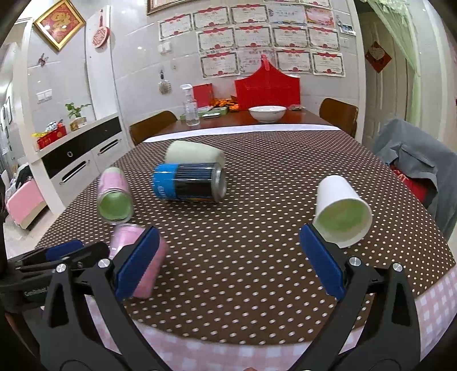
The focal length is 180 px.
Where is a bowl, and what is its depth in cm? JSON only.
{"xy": [264, 114], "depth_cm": 69.4}
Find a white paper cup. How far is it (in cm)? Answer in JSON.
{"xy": [343, 218], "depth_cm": 18.8}
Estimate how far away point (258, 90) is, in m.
1.00
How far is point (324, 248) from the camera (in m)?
0.08
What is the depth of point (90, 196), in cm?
35.6
